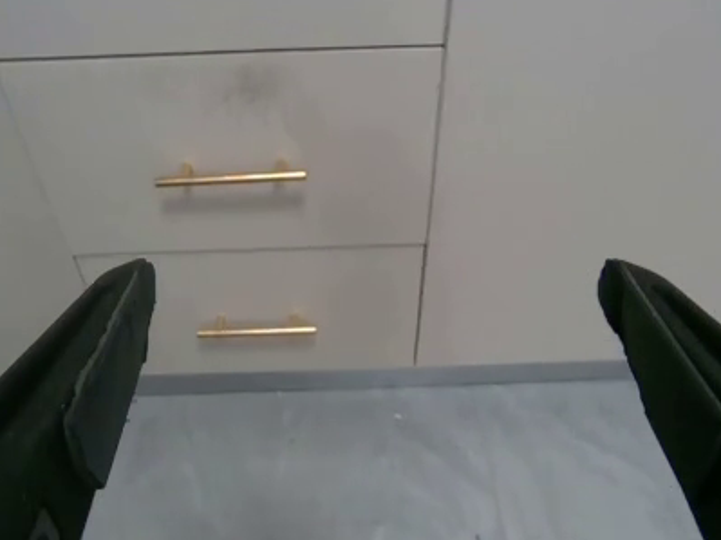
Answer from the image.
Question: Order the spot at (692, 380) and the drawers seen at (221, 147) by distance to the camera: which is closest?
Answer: spot at (692, 380)

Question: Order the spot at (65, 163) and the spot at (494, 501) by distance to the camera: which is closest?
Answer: spot at (65, 163)

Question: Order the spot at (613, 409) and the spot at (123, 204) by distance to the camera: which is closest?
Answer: spot at (123, 204)

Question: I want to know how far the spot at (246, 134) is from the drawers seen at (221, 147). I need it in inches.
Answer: 1.1

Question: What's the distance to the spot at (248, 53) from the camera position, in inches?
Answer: 20.2

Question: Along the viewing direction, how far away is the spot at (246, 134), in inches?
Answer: 22.2

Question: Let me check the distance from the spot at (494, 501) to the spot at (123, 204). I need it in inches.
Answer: 21.4

